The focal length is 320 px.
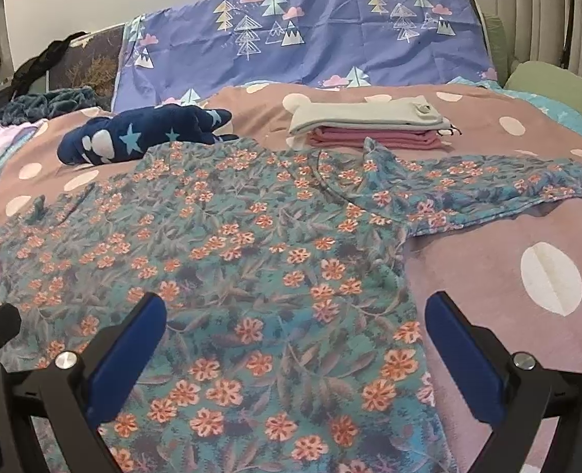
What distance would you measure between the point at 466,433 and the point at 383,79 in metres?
1.060

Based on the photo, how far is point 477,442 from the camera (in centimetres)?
13.0

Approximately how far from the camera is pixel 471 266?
8.86 inches

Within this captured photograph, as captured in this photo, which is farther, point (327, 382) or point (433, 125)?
point (433, 125)

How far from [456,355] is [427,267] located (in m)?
0.159

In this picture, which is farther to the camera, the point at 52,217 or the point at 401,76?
the point at 401,76

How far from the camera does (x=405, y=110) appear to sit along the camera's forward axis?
42.5 centimetres

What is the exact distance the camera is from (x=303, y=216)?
12.01 inches

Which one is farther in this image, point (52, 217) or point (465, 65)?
point (465, 65)

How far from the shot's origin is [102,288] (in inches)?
9.85

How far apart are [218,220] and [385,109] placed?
1.006 feet

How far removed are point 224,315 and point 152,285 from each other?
8.7 centimetres

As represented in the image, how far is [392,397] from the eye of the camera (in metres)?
0.142

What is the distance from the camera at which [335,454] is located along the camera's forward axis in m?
0.140

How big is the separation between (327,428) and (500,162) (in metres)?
0.343

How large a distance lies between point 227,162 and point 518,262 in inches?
14.33

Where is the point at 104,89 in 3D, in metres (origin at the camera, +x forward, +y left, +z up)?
(1.041, 0.781, 0.588)

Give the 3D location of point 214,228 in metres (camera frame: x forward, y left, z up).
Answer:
(0.312, 0.077, 0.008)

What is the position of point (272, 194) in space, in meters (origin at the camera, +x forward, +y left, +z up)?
(0.343, 0.020, 0.045)

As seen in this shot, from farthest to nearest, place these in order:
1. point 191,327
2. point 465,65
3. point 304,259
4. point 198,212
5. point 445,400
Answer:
1. point 465,65
2. point 198,212
3. point 304,259
4. point 191,327
5. point 445,400

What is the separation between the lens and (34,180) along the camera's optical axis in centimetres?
54.4

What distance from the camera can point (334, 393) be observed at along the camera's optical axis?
0.161 metres

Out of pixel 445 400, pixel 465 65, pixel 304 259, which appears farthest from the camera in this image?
pixel 465 65
